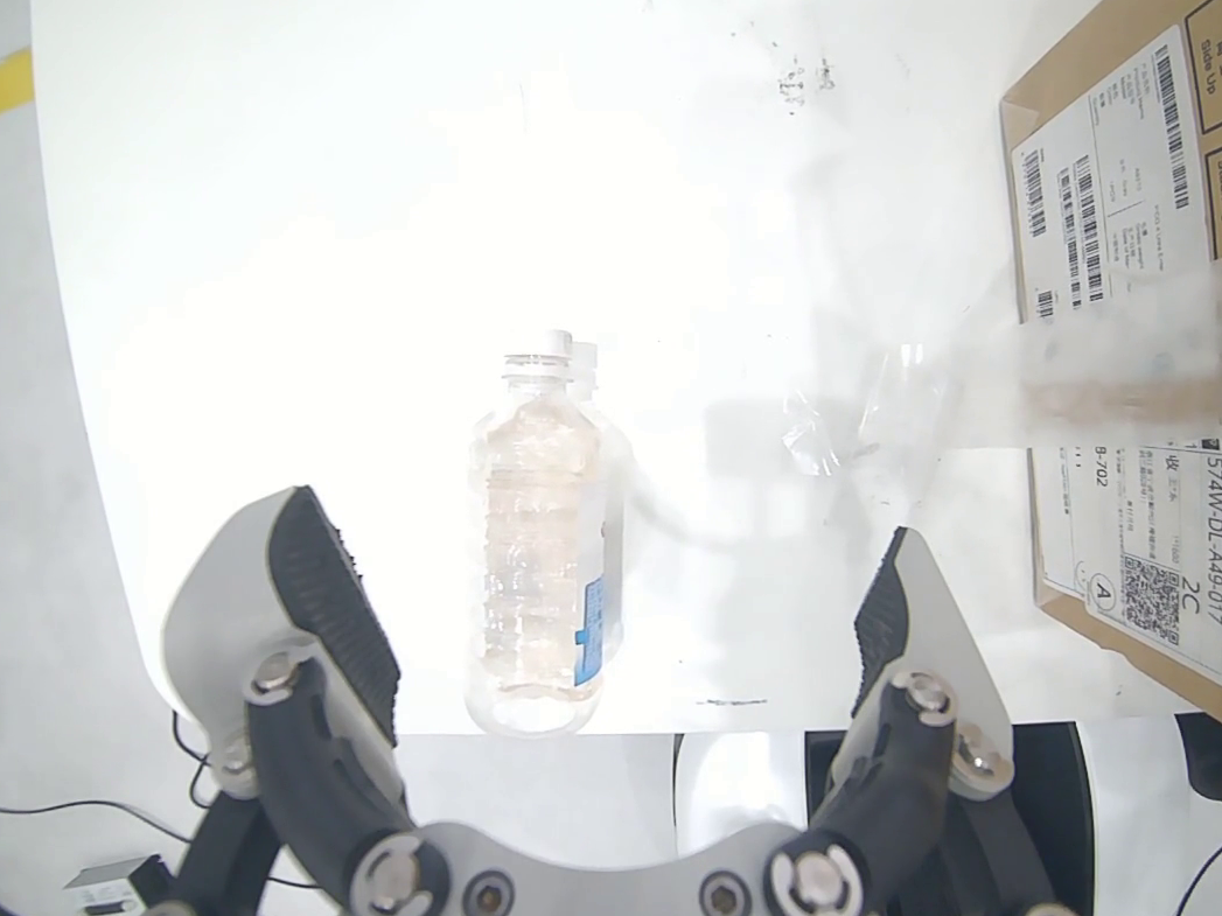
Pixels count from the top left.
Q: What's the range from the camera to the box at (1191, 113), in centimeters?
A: 14.2 cm
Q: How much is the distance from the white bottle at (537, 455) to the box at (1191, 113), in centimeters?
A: 24.6 cm
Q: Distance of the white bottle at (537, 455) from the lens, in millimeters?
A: 252 mm
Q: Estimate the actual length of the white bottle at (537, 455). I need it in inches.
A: 7.1 in
